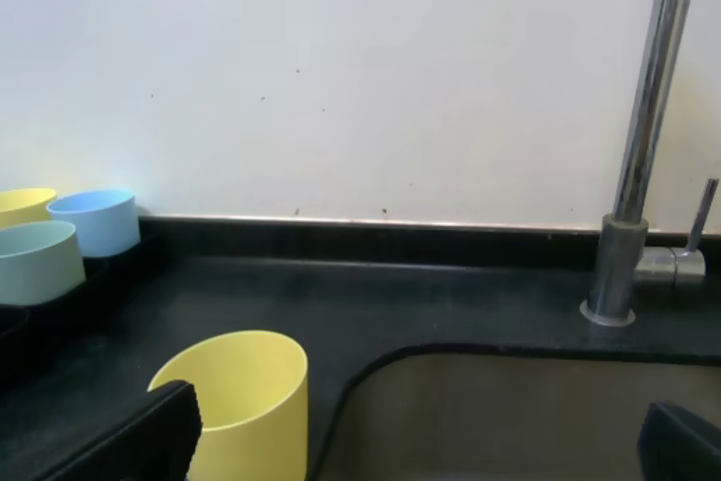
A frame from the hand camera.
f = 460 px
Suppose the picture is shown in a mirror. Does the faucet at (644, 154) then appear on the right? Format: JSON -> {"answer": "no"}
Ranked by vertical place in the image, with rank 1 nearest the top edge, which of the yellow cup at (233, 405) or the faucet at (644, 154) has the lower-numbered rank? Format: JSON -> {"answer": "the faucet"}
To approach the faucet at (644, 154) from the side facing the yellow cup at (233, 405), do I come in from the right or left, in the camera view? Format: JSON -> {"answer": "left"}
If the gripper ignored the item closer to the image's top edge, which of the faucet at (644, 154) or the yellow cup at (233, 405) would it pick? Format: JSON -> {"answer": "the yellow cup"}
